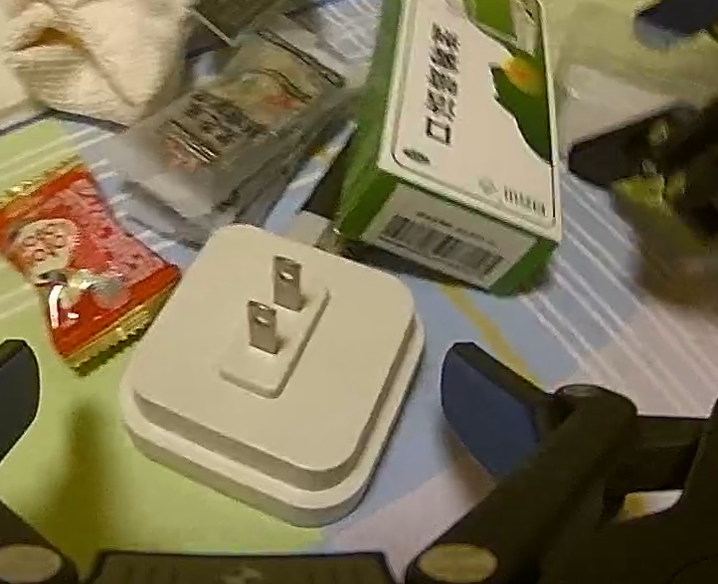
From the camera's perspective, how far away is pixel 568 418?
103 mm

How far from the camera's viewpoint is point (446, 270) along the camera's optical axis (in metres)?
0.209

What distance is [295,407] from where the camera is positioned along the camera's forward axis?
160 mm

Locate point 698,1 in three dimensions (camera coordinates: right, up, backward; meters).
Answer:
(0.121, 0.093, -0.223)

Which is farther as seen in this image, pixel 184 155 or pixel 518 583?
pixel 184 155

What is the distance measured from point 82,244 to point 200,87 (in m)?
0.065

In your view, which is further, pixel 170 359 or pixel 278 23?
pixel 278 23

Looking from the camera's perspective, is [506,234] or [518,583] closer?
[518,583]

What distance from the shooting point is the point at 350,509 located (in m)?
0.176

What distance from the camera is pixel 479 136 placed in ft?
0.651

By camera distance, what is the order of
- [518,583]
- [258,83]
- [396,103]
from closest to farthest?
[518,583] < [396,103] < [258,83]

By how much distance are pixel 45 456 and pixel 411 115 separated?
0.130m

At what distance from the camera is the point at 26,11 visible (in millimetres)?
212

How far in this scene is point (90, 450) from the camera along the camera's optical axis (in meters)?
0.178

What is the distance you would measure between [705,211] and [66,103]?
199mm

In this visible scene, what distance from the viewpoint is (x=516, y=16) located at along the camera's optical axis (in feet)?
0.779

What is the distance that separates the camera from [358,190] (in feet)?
0.619

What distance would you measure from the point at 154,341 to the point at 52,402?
4.4 cm

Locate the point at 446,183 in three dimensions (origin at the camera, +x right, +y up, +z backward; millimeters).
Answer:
(22, 27, -184)

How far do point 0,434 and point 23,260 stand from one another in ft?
0.294

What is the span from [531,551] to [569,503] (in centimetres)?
1.1

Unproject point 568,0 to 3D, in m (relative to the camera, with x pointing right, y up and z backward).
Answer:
(0.095, 0.123, -0.300)

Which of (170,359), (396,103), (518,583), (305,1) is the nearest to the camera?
(518,583)
